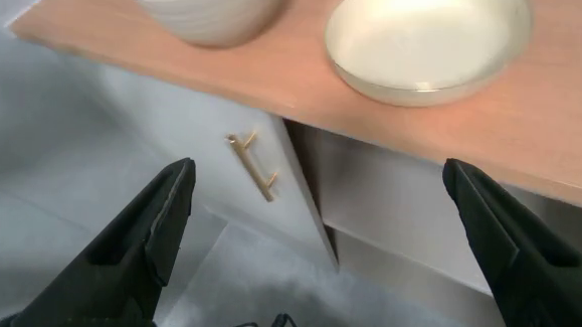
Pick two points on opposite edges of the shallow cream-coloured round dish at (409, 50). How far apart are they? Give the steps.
Real size ~ 15.0 cm
Edges: (328, 50), (522, 50)
Size in the image = 522 - 328 = 194 px
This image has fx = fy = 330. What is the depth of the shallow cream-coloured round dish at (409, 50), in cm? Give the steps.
Depth = focal length * real size / size in the image = 330 * 15.0 / 194 = 25.5 cm
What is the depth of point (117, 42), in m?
0.41
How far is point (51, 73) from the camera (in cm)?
49.7
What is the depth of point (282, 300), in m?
0.96
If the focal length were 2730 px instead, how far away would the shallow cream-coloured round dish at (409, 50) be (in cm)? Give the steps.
Depth = focal length * real size / size in the image = 2730 * 15.0 / 194 = 211.1 cm
